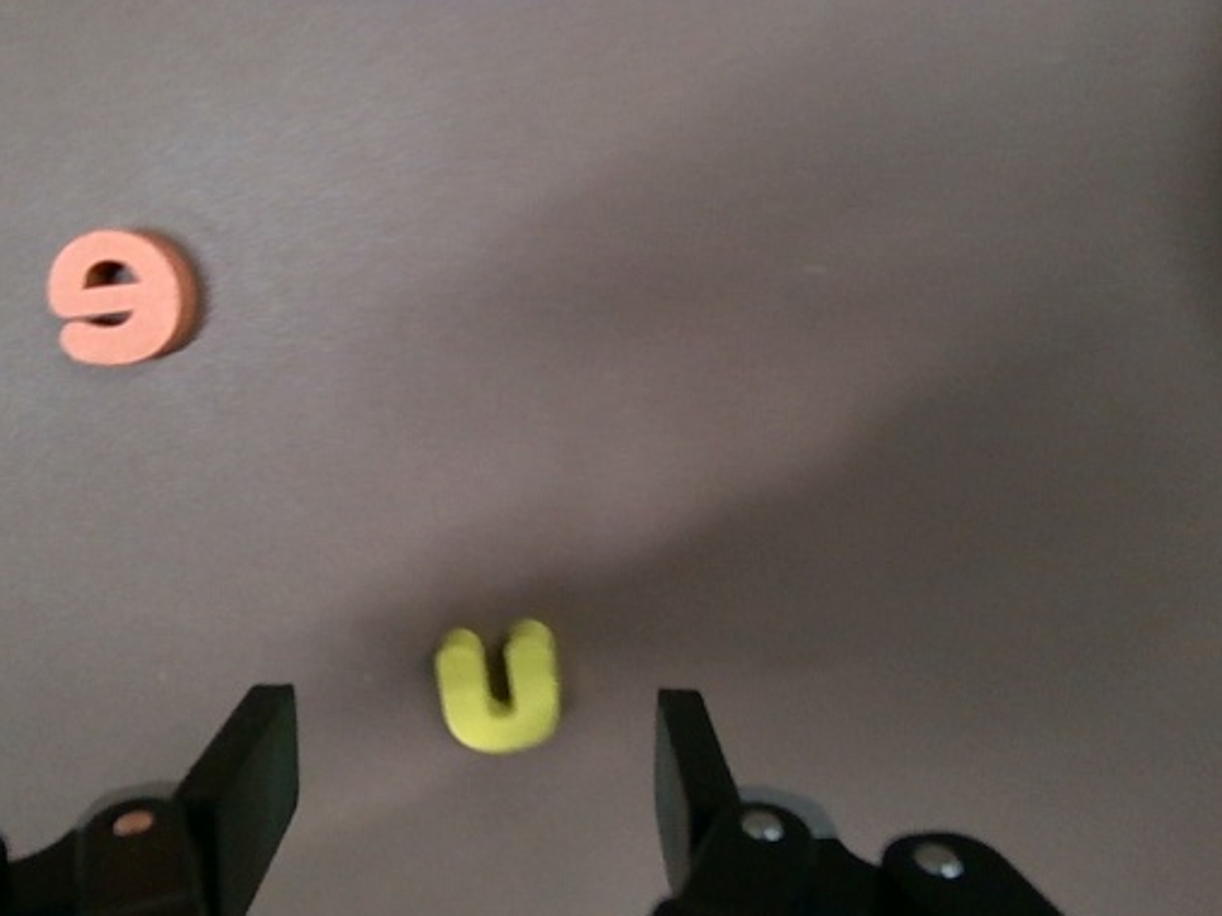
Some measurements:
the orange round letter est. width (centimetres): 2.9
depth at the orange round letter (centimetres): 17.9
